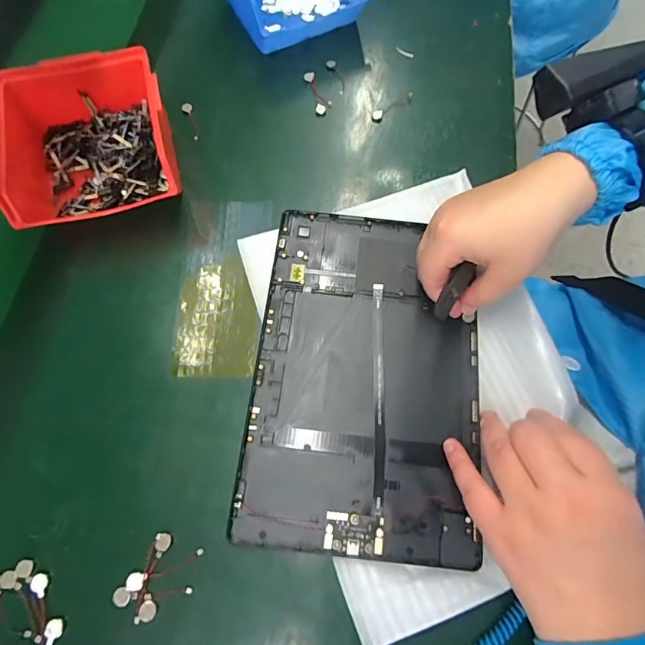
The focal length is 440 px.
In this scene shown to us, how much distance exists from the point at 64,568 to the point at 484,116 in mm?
470

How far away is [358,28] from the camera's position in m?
0.433

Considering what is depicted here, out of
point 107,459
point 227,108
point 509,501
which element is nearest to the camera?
point 509,501

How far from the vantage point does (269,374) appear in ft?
1.045

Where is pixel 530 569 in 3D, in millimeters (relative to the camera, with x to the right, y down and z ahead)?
(105, 123, 229)

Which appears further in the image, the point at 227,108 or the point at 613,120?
the point at 227,108

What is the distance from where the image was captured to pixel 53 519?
30.3 centimetres

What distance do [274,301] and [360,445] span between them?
120 millimetres

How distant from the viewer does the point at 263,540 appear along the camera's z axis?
288mm

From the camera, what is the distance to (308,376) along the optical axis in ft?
1.043

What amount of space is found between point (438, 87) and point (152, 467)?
0.410m

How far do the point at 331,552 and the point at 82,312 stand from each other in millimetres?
249

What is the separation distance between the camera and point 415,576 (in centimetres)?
27.9

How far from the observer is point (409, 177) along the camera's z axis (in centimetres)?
37.5

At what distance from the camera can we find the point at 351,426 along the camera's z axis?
1.006 ft

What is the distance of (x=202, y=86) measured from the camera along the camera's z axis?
420 millimetres

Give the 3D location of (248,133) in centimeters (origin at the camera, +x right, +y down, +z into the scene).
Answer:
(-6.9, -17.8, 40.4)

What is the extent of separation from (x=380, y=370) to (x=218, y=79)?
327 mm

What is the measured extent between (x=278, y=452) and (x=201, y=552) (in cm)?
7.4

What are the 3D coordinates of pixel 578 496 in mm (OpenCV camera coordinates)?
(130, 87, 227)

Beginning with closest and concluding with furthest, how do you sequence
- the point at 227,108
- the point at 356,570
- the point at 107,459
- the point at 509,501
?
1. the point at 509,501
2. the point at 356,570
3. the point at 107,459
4. the point at 227,108

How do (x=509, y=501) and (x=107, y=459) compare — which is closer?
(x=509, y=501)
